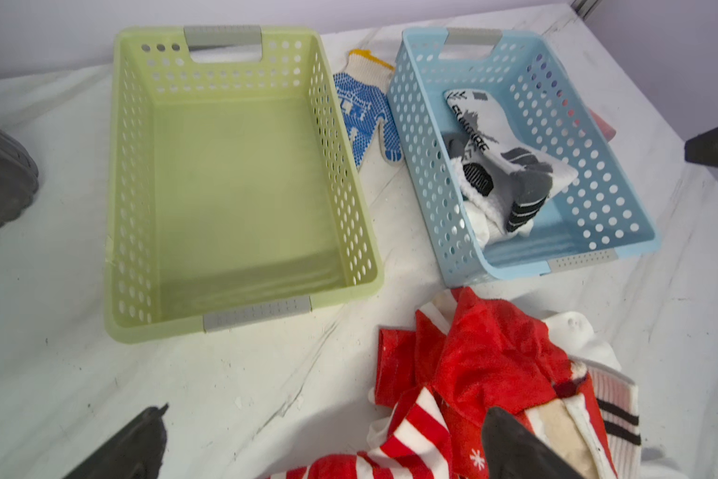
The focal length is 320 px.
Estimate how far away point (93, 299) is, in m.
0.299
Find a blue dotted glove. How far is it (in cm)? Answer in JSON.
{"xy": [361, 84], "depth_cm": 44.0}
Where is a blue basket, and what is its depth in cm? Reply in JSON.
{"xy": [593, 225], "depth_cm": 37.9}
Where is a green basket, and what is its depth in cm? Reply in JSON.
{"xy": [242, 239], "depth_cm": 33.9}
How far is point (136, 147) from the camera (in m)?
0.312
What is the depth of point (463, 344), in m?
0.262
